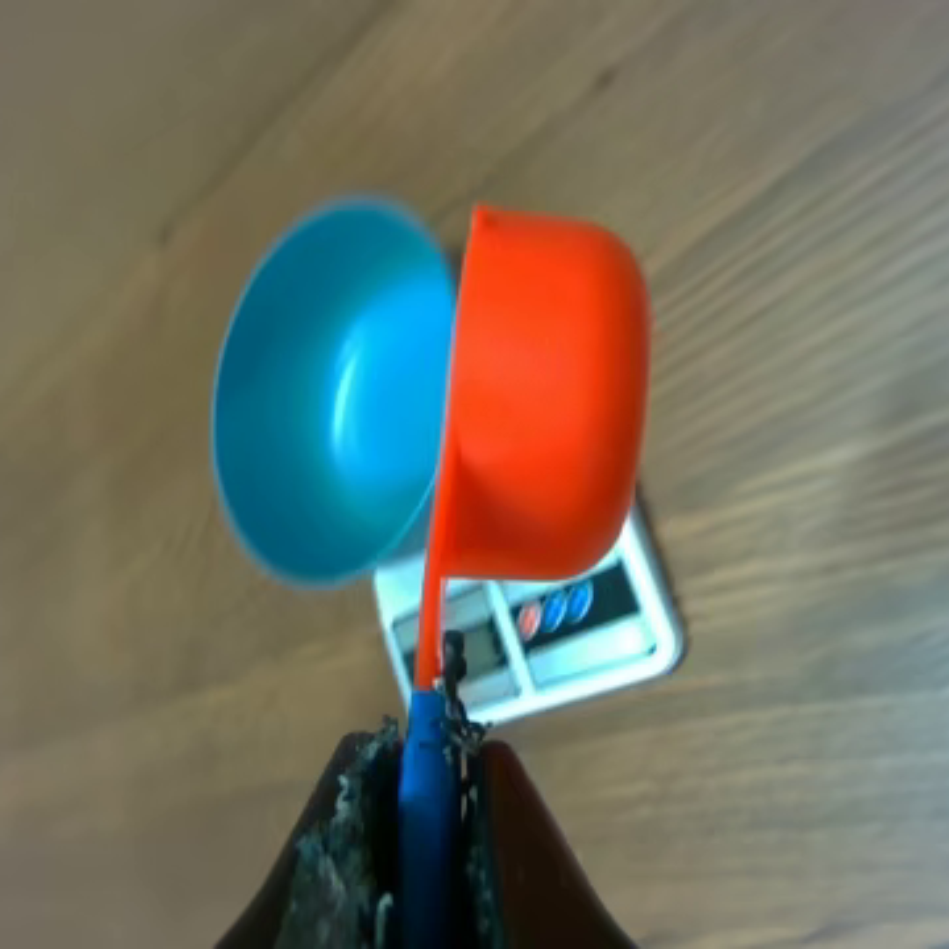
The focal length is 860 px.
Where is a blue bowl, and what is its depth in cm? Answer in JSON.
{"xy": [336, 351], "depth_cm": 44.4}
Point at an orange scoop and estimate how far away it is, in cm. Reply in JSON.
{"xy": [552, 304], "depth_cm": 11.7}
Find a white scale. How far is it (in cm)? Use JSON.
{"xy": [575, 636], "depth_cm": 37.1}
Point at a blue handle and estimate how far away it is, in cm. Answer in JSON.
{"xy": [428, 807], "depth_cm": 7.5}
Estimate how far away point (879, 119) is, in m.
0.325
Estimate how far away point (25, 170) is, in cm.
60.9
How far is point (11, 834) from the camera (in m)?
0.767
